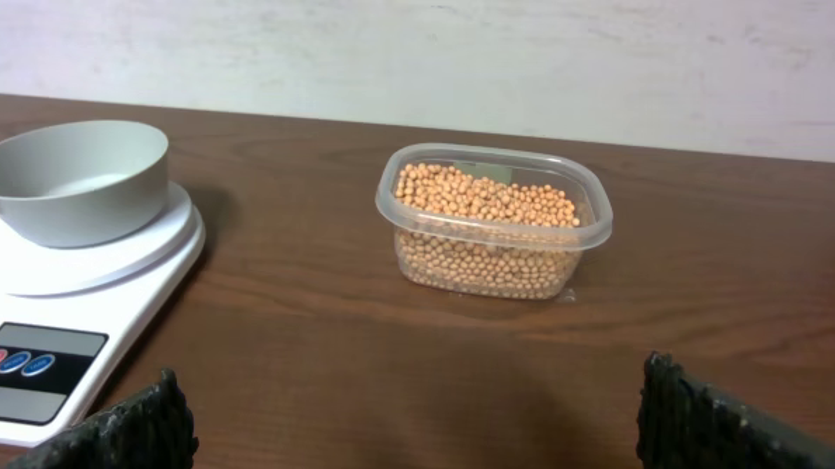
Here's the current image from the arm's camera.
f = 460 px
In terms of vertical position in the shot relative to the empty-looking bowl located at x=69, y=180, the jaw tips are further down.
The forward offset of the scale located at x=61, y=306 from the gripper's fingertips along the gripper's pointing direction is 6.6 inches.
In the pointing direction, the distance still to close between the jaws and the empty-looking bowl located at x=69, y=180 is 10.6 inches.
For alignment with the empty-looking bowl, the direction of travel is left.
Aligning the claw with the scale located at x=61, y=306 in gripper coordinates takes 8.4 inches to the left and 3.0 inches down.
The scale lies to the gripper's left.
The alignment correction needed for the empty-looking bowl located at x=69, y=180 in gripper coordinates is 10.4 inches to the left and 1.0 inches down.
